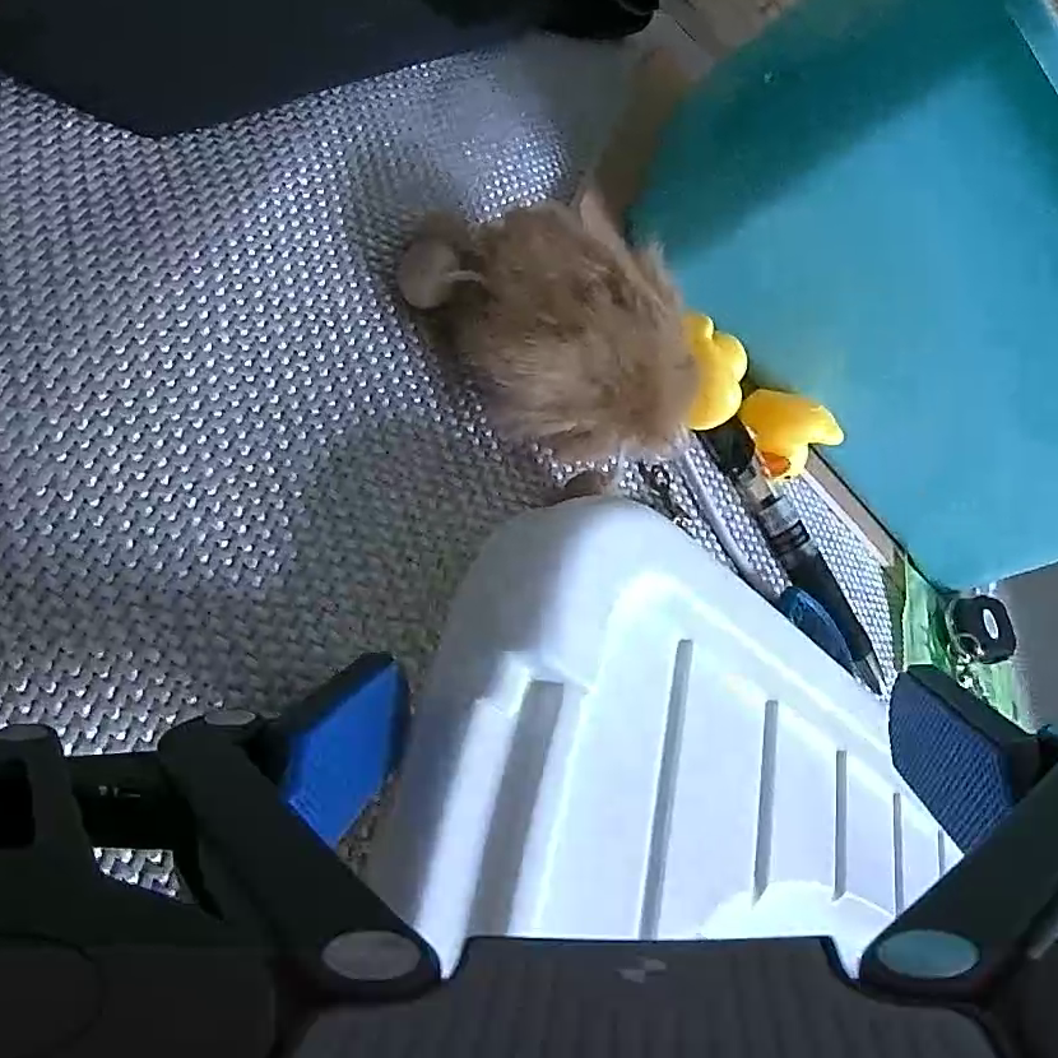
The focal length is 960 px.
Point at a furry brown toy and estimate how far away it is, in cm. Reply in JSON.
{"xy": [562, 320], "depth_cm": 20.2}
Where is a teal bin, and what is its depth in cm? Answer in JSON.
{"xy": [903, 193], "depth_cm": 26.8}
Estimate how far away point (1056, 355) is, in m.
0.293
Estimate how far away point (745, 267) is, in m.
0.299
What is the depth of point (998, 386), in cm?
30.9
